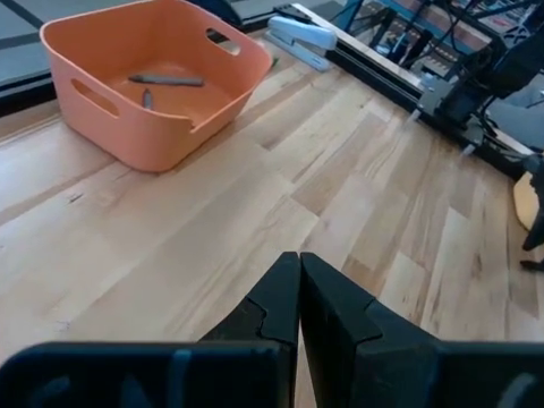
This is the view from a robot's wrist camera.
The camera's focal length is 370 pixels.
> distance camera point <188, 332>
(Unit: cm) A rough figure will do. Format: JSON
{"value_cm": 26}
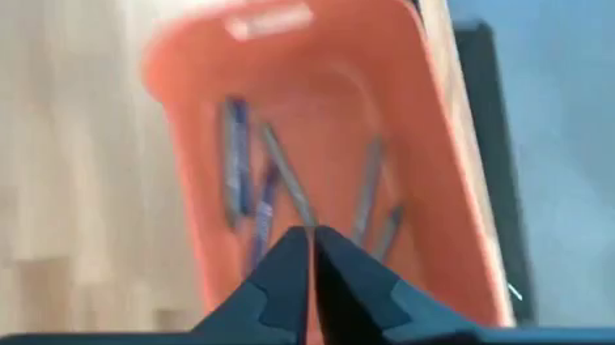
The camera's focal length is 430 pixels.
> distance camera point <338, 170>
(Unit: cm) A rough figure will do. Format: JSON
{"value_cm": 28}
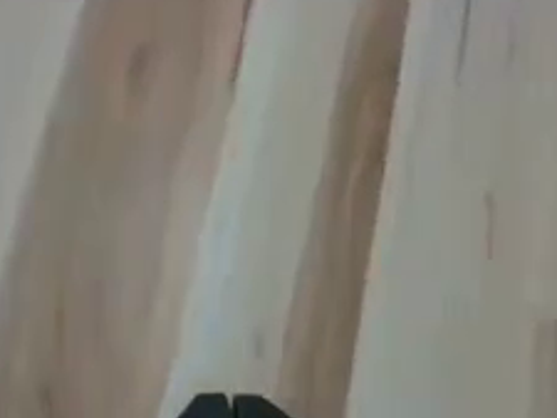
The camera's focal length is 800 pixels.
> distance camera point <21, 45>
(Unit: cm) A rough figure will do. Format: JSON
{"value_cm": 20}
